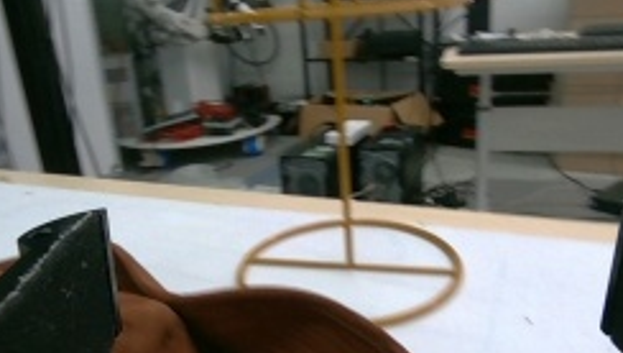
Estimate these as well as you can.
Please estimate how far the spot at pixel (29, 205) lies from the spot at pixel (588, 282).
[a] 53 cm
[b] 104 cm
[a]

If I'm looking through this camera, how far away is the spot at pixel (621, 333)?
[a] 9 cm
[b] 6 cm
[a]

Report the depth value at the spot at pixel (6, 129).
[a] 143 cm
[b] 202 cm
[a]

In the actual world, the spot at pixel (134, 29) is how far from the spot at pixel (154, 254)?
[a] 270 cm
[b] 134 cm
[a]

Depth reading at the spot at pixel (154, 244)?
[a] 29 cm
[b] 46 cm
[c] 19 cm
[d] 12 cm
[b]

For this image, is the spot at pixel (29, 205) less than 100 cm away from the camera?
[a] No
[b] Yes
[b]

distance from camera to the spot at pixel (588, 282)?
[a] 37 cm
[b] 57 cm
[a]

Report the depth value at the spot at pixel (134, 29).
[a] 156 cm
[b] 289 cm
[b]

